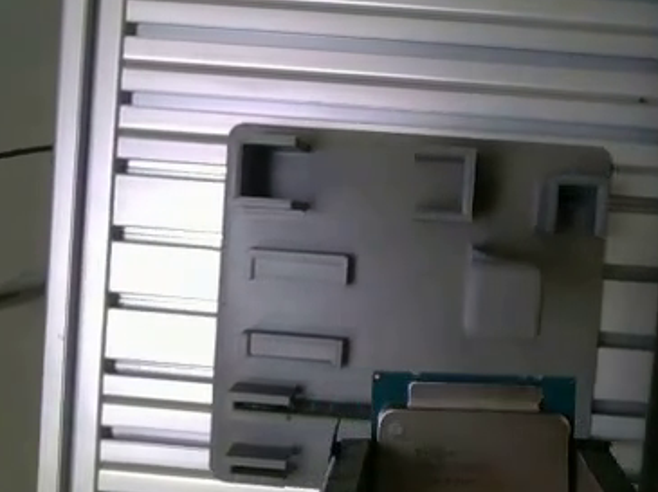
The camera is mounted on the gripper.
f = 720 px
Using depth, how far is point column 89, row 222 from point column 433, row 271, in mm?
205

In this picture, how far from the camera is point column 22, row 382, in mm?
1353

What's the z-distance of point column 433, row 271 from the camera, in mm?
402

